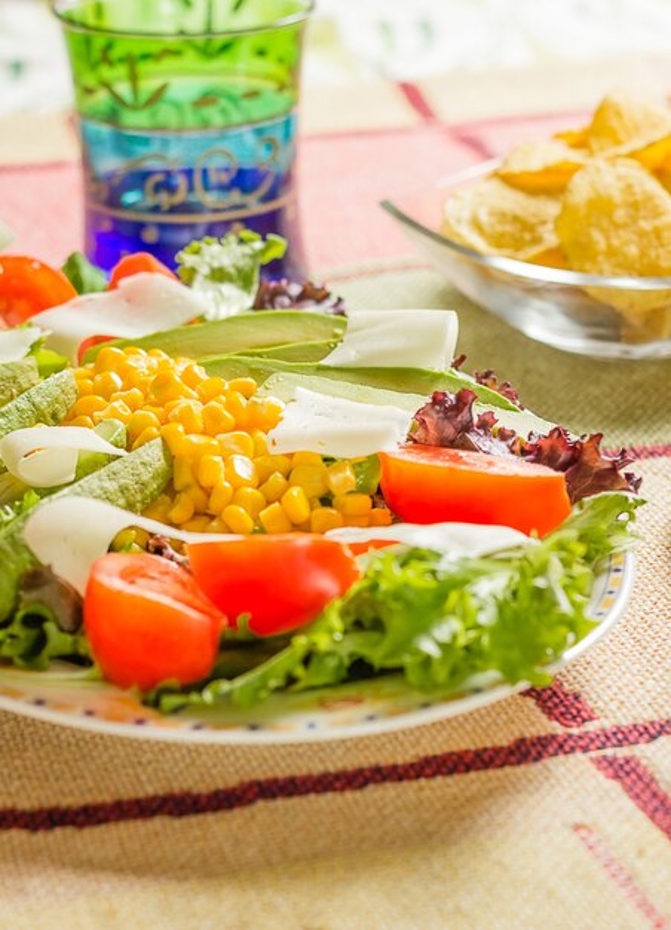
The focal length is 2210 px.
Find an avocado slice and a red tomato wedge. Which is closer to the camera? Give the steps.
Avocado slice: at (352, 376), depth ≈ 70.0 cm
Red tomato wedge: at (472, 489), depth ≈ 62.0 cm
Comparison: 62.0 < 70.0
Answer: red tomato wedge
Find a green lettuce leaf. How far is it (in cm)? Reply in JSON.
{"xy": [447, 617], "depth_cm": 56.6}
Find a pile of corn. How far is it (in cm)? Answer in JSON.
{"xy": [217, 447], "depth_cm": 64.0}
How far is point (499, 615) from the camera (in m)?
0.569
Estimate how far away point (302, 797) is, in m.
0.584
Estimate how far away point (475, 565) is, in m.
0.579
